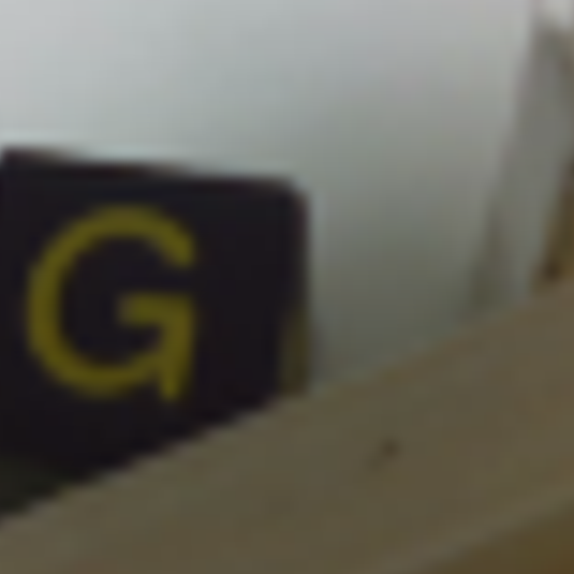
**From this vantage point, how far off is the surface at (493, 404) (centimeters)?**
~11.6 cm.

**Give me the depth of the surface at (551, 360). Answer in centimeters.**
~11.7 cm.

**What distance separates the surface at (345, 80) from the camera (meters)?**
~0.206 m.

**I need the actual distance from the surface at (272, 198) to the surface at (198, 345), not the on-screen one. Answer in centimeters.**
~1.8 cm.

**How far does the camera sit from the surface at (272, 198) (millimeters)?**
~159 mm.

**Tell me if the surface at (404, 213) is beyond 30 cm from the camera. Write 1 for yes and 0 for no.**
0

